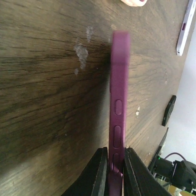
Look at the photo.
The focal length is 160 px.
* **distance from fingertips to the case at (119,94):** 42 mm
